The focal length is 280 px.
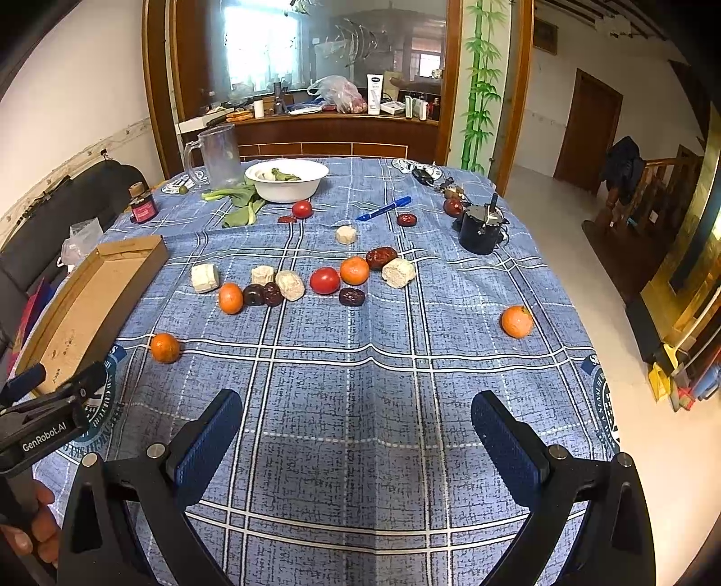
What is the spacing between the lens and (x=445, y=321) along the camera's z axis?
0.280 metres

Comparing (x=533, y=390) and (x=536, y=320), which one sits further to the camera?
(x=536, y=320)

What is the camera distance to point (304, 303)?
29.8 centimetres

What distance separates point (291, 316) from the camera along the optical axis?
0.285 meters

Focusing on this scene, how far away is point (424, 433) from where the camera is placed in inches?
7.92

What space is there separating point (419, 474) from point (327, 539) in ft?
0.274

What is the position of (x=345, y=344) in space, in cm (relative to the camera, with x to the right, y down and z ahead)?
(-1.0, 3.1, 26.2)

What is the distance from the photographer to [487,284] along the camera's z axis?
1.061 feet

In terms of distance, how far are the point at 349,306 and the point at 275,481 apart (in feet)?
0.614

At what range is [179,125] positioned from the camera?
0.893 meters

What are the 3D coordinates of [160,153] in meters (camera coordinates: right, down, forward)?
(-1.119, -0.899, 1.097)

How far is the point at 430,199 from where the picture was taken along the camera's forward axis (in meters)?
0.471

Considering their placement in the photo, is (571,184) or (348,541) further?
(571,184)

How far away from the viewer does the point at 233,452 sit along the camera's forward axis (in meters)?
0.185

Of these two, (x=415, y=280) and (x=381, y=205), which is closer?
(x=415, y=280)

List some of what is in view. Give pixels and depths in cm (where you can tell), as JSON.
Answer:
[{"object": "clear jug", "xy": [220, 156]}, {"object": "white bowl", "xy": [289, 180]}, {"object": "blue pen", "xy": [385, 210], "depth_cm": 43.9}, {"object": "lone orange", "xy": [517, 320], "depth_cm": 25.5}, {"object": "dark red jar", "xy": [143, 208], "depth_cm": 43.5}, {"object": "black cup", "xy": [480, 232], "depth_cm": 33.2}]

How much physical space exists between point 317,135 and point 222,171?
22.05 inches

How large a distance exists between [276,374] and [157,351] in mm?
127
